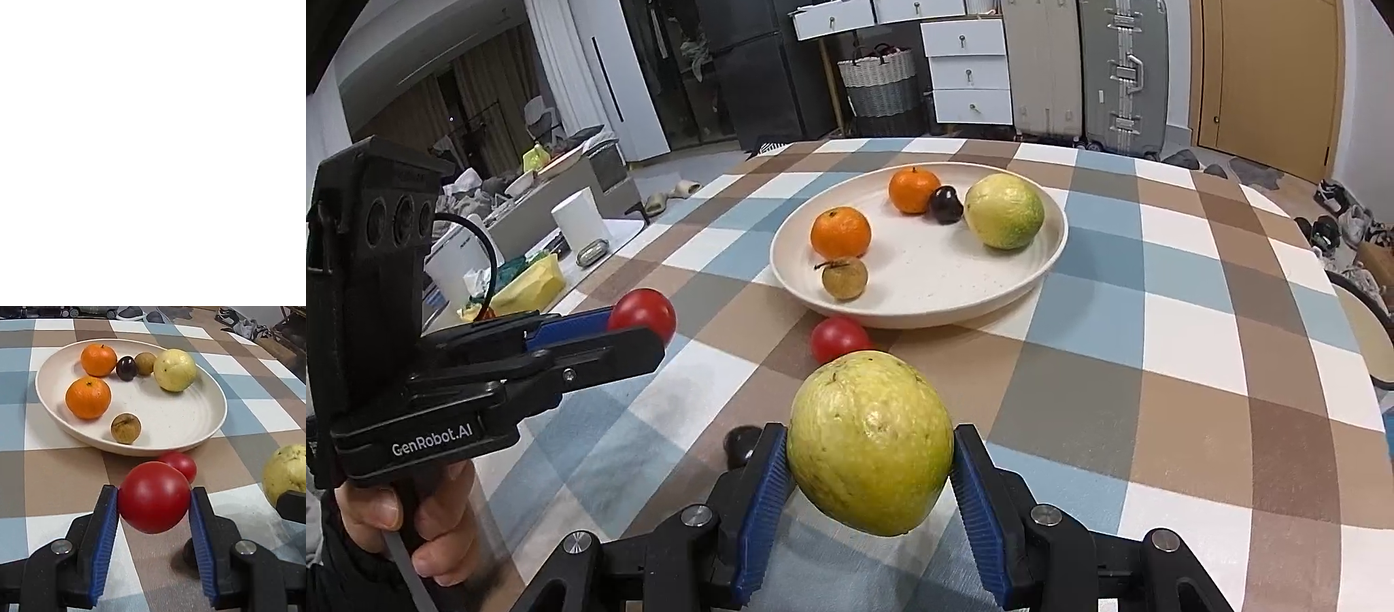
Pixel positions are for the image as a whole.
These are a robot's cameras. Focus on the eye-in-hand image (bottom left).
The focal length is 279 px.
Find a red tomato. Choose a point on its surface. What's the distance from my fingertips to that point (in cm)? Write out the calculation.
Where the fingertips would meet: pixel (153, 494), depth ≈ 13.1 cm
Red tomato: pixel (155, 498), depth ≈ 10.8 cm
Forward = object depth - fingertip depth = 10.8 - 13.1 = -2.3 cm
Right of the fingertips ≈ 0.1 cm
Down from the fingertips ≈ -0.4 cm
Total distance = sqrt(forward^2 + right^2 + down^2) = sqrt((-2.3)^2 + 0.1^2 + (-0.4)^2) = 2.3 cm
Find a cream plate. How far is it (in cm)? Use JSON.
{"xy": [198, 419], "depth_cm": 36.1}
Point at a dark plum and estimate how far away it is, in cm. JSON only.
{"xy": [126, 367], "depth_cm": 38.3}
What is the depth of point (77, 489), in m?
0.244
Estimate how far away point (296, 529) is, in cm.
25.3
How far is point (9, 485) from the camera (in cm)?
22.7
